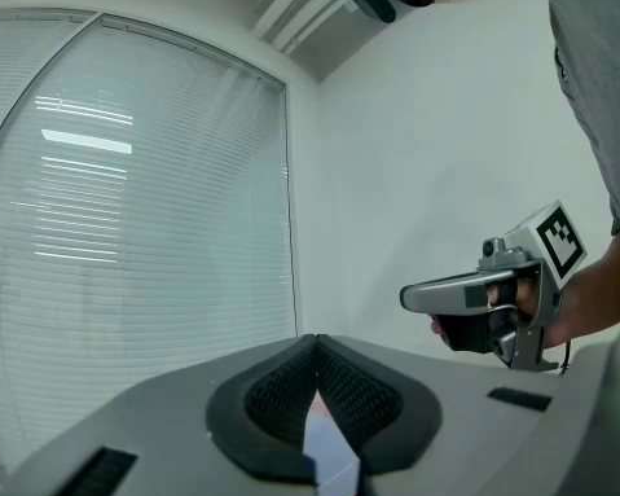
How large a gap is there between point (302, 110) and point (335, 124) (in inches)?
8.48

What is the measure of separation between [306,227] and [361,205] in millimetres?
287

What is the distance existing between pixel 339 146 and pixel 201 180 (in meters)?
0.750

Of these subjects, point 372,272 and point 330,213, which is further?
point 330,213

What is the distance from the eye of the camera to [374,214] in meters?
0.824

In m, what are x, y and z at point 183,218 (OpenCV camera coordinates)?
(-0.374, -0.085, 0.515)

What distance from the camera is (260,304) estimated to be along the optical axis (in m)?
0.627

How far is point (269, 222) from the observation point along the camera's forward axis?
2.358 ft

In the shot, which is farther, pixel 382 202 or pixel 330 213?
pixel 330 213

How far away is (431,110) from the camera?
653 millimetres

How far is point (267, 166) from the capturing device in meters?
0.763

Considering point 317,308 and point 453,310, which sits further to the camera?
point 317,308

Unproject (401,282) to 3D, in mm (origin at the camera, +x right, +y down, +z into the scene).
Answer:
(357, 139, 716)

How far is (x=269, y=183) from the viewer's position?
0.755m

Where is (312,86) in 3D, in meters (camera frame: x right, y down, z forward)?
(0.016, -1.151, 1.142)

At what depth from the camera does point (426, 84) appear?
2.175 ft

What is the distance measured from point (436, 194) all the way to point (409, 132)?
320mm

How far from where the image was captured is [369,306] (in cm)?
79.6

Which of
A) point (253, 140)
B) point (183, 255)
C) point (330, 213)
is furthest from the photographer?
point (330, 213)

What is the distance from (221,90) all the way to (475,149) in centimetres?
106.4

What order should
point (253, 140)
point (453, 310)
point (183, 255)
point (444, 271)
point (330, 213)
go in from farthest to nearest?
point (330, 213)
point (253, 140)
point (444, 271)
point (183, 255)
point (453, 310)

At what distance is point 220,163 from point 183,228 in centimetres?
27.5

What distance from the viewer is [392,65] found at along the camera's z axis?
2.584ft
